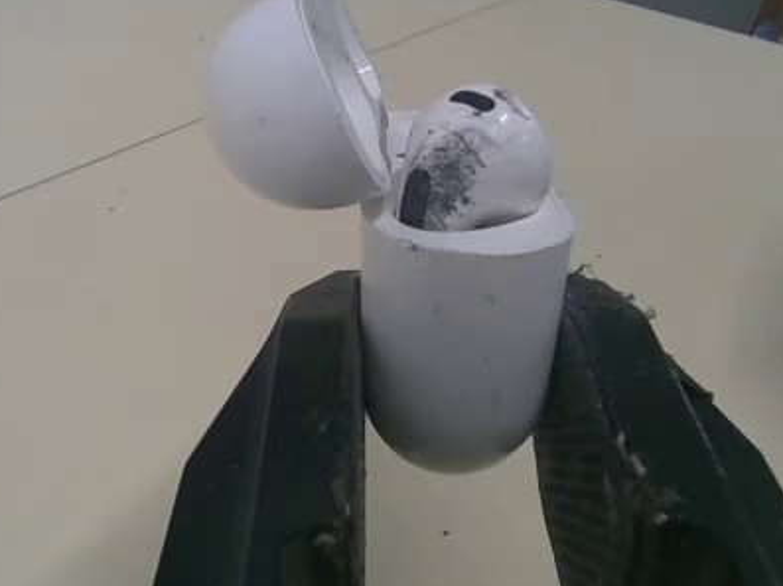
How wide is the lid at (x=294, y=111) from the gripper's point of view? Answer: ~0.016 m.
